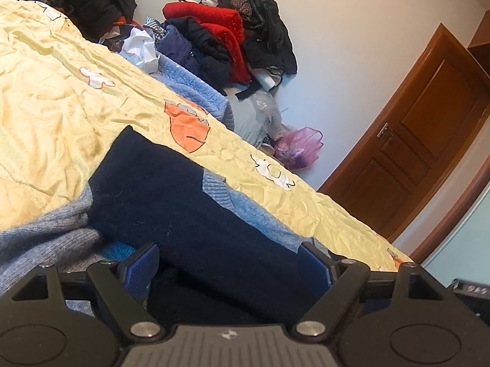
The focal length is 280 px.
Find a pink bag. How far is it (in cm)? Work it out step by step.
Pixel: (298, 147)
Opposite edges: (294, 130), (304, 168)
Size in pixels = sqrt((304 - 294)^2 + (168 - 130)^2) = 39 px
Real size: about 28.8 cm
Depth = focal length * real size / size in pixels = 280 * 28.8 / 39 = 206.8 cm
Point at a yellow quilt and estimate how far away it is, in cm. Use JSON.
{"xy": [25, 109], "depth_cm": 20.9}
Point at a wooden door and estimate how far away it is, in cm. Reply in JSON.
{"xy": [420, 155], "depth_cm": 197.8}
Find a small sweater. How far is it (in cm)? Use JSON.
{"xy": [171, 200], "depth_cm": 23.3}
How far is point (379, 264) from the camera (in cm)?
47.0
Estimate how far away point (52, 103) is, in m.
0.24
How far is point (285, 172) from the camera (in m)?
0.58
